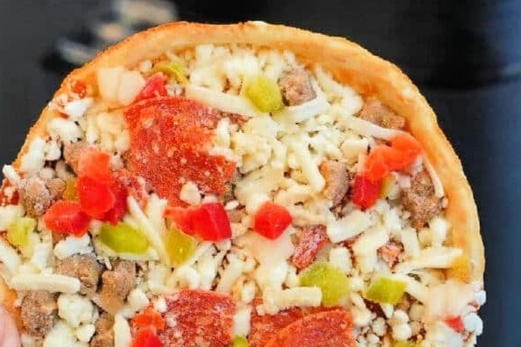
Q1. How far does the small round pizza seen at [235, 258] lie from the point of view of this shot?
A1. It's 0.415 m away.

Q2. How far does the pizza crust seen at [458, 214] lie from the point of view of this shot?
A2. It's 0.414 m away.

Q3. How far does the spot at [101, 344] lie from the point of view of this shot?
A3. It's 0.416 m away.

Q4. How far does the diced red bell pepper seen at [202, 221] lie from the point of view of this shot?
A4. It's 0.410 m away.

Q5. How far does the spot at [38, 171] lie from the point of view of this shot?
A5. It's 0.418 m away.

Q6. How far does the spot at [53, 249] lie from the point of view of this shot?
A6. It's 0.417 m away.

